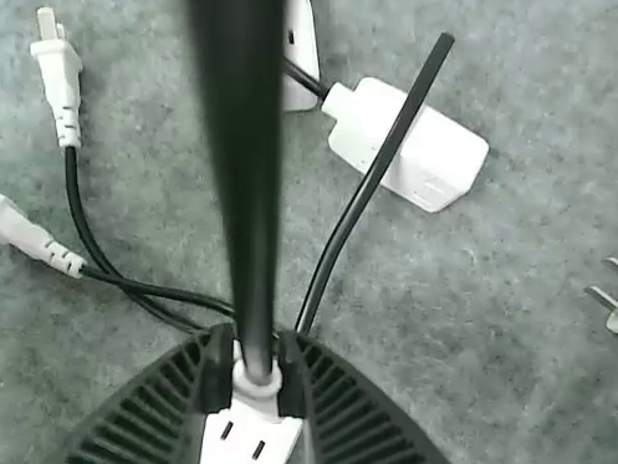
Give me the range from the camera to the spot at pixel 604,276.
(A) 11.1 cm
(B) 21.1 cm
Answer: B
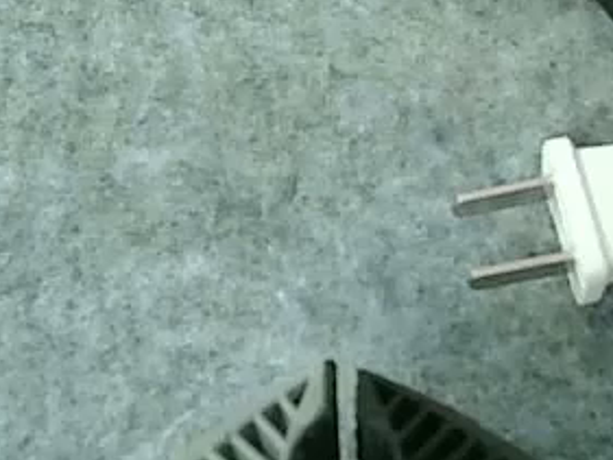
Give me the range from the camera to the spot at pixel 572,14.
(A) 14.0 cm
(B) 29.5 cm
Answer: A
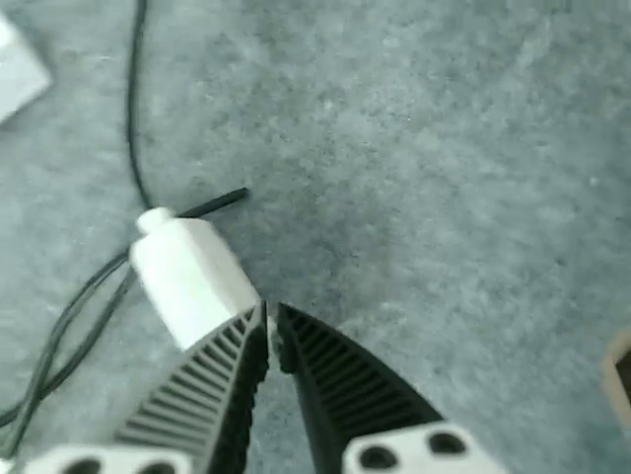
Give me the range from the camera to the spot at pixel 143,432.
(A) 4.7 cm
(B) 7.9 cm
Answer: B
